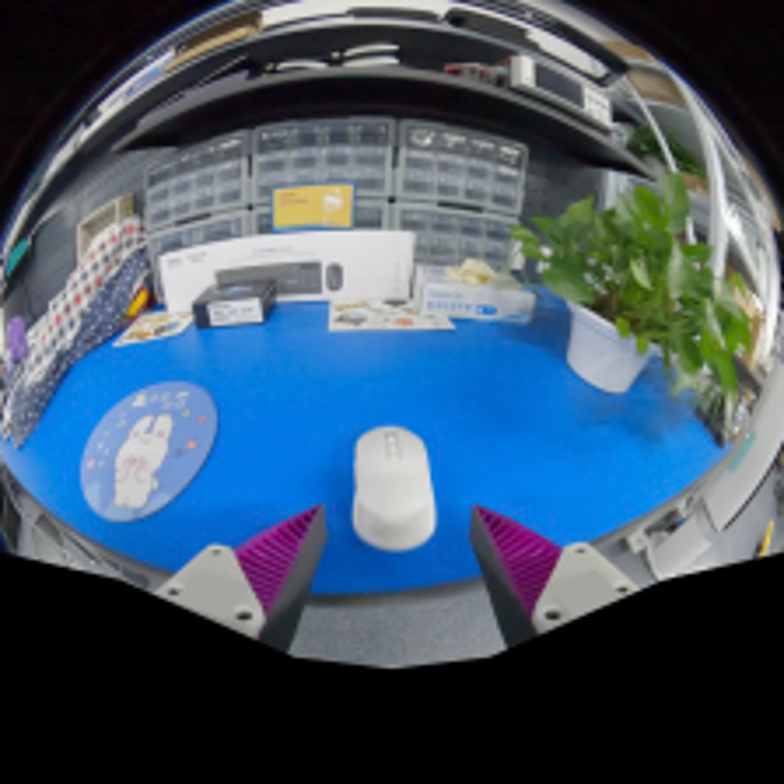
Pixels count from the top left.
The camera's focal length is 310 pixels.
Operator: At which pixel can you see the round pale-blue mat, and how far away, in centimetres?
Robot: <148, 446>, 24.6 cm
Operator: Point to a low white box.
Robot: <267, 281>
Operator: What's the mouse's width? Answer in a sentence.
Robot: Edge to edge, the mouse spans 5.7 cm.
